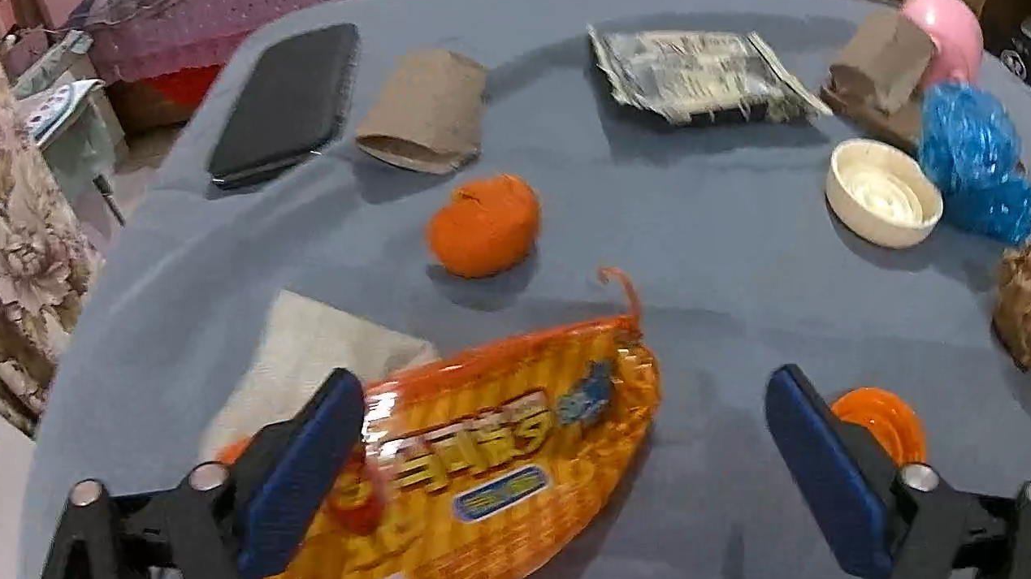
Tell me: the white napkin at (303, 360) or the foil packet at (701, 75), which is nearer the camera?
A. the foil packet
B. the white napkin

B. the white napkin

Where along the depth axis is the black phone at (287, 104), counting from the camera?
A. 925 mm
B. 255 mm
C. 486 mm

B. 255 mm

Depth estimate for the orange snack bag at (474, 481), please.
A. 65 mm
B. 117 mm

B. 117 mm

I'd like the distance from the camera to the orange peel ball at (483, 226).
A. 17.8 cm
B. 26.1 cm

A. 17.8 cm

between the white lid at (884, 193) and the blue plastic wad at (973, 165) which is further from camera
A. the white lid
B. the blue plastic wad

A. the white lid

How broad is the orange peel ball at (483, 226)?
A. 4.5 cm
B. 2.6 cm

A. 4.5 cm

